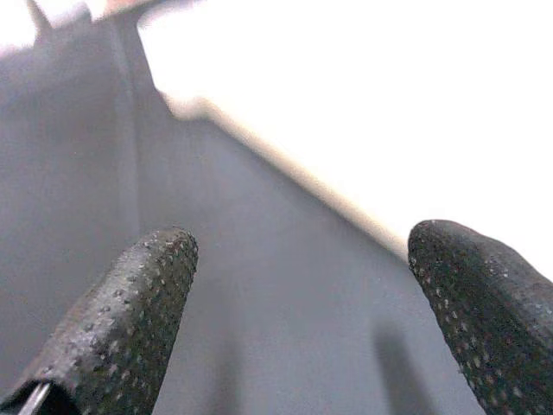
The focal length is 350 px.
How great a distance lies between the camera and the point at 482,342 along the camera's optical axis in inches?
2.74

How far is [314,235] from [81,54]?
0.371 m

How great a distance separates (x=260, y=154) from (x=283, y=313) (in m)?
0.110

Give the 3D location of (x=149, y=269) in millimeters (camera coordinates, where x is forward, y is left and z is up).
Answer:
(72, 27, -13)

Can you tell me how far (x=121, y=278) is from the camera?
68 millimetres

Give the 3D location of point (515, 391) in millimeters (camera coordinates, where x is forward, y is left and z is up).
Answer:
(60, -40, -32)

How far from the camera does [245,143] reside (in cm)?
24.9

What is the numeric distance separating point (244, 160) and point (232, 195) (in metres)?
0.029

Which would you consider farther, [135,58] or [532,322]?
[135,58]

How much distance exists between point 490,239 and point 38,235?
0.270 metres

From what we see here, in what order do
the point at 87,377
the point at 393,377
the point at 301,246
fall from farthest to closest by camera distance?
the point at 301,246, the point at 393,377, the point at 87,377

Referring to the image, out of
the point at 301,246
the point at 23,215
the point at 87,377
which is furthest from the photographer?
the point at 23,215

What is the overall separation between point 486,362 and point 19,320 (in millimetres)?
241

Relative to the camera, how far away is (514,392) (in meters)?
0.061

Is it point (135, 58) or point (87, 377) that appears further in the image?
point (135, 58)

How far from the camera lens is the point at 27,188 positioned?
276mm

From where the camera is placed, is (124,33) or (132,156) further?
(124,33)

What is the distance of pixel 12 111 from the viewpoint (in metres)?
0.355

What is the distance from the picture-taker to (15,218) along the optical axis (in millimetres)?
257

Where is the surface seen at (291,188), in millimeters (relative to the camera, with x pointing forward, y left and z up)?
(217, -7, 12)

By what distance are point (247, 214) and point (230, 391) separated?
95 mm

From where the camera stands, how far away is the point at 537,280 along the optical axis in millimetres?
65

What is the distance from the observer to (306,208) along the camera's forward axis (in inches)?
8.13
